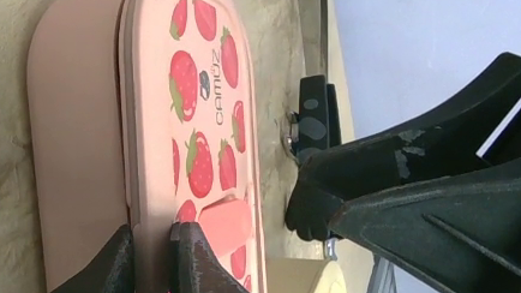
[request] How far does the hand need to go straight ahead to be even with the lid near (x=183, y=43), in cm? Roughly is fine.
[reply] around 5 centimetres
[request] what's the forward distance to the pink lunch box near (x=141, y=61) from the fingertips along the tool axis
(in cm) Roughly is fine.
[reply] around 3 centimetres
